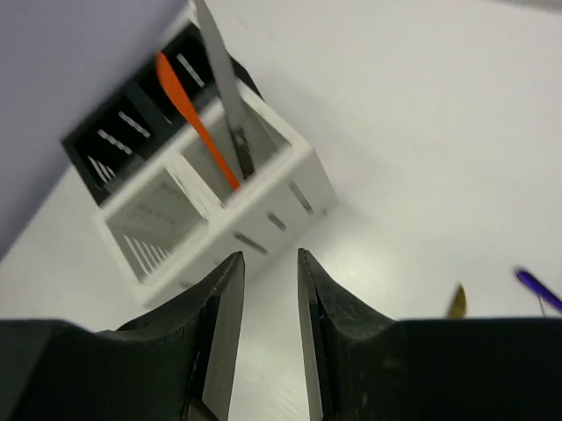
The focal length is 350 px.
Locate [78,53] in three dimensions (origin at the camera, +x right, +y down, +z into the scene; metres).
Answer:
(-0.294, -0.230, 0.495)

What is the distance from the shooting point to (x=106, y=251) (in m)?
0.456

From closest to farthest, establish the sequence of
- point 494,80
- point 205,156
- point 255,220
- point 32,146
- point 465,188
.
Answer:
1. point 255,220
2. point 205,156
3. point 465,188
4. point 494,80
5. point 32,146

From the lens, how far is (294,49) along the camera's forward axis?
0.475 metres

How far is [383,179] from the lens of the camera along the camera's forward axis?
0.382 meters

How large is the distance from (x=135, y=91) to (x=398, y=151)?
0.934ft

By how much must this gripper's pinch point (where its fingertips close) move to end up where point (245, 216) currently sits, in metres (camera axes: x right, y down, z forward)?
(-0.025, -0.017, 0.129)

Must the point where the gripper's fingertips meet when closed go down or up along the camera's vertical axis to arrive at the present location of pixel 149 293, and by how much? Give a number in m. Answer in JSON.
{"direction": "down", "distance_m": 0.044}

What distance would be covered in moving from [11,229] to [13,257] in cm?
5.9

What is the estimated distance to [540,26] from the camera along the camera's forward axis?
391mm

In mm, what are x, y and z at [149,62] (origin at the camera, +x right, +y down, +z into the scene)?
(-138, -156, 356)

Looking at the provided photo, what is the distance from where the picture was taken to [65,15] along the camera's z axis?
460 mm

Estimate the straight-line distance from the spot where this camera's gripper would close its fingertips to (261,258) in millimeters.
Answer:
210

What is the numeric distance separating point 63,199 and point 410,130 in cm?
49.0

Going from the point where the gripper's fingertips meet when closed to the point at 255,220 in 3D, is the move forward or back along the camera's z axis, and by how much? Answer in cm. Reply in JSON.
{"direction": "forward", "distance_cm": 14.5}

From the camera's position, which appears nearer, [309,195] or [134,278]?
[134,278]

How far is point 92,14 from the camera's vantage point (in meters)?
0.485

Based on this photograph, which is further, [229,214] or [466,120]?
[466,120]

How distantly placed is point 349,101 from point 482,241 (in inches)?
8.61

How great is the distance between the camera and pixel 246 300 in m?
0.381

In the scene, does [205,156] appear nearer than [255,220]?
No

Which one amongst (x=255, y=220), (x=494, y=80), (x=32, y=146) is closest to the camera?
(x=255, y=220)

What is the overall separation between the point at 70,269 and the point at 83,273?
0.024m

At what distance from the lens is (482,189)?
0.350 metres

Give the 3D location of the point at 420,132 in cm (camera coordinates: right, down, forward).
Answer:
(15.4, -9.0, 38.7)

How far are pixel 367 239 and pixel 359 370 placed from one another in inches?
12.97

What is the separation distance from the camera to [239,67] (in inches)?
12.51
